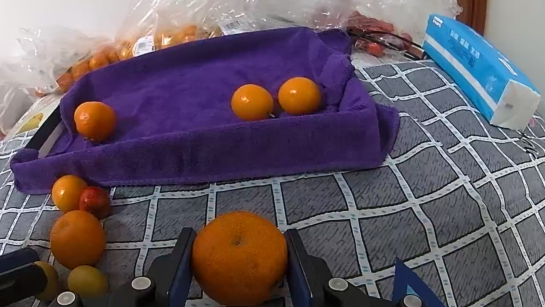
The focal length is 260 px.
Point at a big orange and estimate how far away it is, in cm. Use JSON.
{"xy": [240, 253], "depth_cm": 9.3}
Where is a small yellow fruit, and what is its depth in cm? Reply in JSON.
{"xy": [88, 282], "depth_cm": 11.8}
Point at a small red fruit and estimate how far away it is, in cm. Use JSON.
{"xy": [94, 199], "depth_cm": 16.1}
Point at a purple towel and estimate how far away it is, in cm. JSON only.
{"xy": [157, 122], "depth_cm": 23.7}
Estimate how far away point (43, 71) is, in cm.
32.9
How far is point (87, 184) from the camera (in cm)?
18.0
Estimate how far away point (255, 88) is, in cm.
19.5
